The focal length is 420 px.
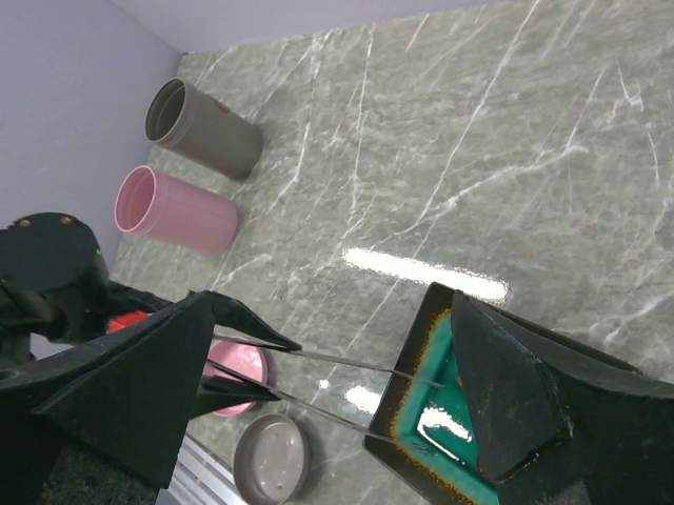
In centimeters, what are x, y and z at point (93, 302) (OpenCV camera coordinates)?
(-17.3, 3.6, 28.2)

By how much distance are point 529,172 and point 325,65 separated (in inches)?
15.22

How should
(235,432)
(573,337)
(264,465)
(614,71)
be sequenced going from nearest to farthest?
(573,337)
(614,71)
(264,465)
(235,432)

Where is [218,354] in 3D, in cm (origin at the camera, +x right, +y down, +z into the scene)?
(-19.3, 15.8, 63.0)

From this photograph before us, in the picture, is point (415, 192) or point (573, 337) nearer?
point (573, 337)

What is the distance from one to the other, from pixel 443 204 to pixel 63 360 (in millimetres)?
461

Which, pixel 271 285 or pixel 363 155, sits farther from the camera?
pixel 271 285

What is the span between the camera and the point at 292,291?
0.60 meters

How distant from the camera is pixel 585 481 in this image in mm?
68

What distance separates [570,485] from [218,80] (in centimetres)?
91.5

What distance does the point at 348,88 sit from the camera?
0.64 m

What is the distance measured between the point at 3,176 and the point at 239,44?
1.671 feet

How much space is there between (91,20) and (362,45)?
0.59 meters

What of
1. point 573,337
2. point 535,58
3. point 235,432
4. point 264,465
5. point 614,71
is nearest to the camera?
point 573,337

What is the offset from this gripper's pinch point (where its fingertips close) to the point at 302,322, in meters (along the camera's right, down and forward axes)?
(-0.054, 0.083, 0.433)

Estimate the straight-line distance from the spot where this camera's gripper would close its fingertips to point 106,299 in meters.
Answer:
0.23

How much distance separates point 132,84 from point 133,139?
11.8 cm

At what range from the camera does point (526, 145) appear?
46.3cm

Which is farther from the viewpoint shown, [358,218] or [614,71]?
[358,218]

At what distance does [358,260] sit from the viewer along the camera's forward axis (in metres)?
0.55

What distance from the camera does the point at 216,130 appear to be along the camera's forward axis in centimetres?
64.3

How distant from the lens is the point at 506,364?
0.10 metres

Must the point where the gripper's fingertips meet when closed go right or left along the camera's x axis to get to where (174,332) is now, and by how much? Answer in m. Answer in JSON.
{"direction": "left", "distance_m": 0.043}

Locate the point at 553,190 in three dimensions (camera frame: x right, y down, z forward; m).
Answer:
(0.221, -0.063, 0.437)

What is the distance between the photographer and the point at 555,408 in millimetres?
74

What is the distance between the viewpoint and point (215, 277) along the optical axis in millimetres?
709

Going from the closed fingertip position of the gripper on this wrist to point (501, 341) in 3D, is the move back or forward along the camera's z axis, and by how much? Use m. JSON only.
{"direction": "back", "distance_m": 0.050}
